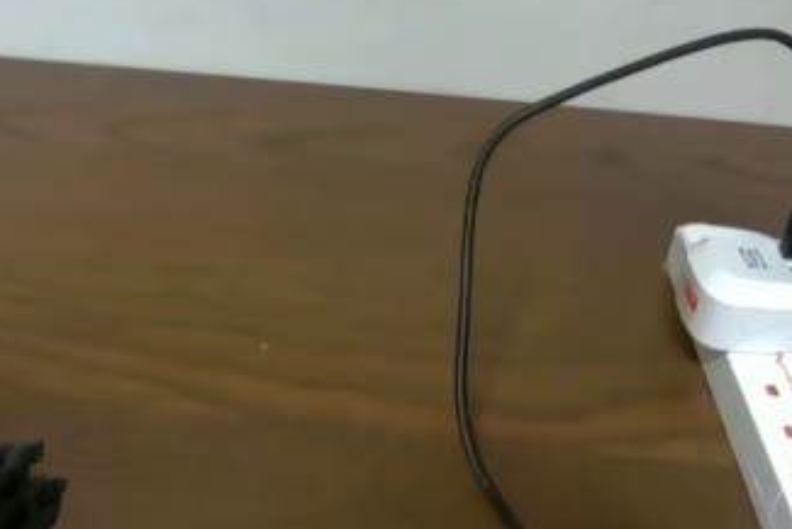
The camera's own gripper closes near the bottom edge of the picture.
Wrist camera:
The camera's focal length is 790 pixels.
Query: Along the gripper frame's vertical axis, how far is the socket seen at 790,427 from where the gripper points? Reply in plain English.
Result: The gripper should go 119 millimetres down.
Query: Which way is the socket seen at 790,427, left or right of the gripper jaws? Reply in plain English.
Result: It's right for the socket seen at 790,427.
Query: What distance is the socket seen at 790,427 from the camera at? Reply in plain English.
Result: Estimated at 293 millimetres.
